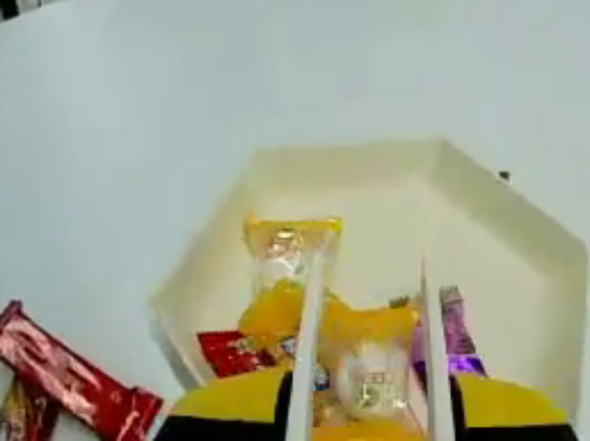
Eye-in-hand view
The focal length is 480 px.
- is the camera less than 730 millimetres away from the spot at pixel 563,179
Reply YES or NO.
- YES.
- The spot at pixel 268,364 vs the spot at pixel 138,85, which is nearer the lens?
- The spot at pixel 268,364.
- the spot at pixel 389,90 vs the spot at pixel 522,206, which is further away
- The spot at pixel 389,90.
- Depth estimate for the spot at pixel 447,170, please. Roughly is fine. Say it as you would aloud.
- Two hundred eighty-eight millimetres.
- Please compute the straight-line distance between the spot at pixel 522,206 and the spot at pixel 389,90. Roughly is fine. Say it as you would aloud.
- One hundred seventy millimetres.
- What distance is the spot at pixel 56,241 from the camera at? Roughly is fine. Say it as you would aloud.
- Two hundred eighty-two millimetres.
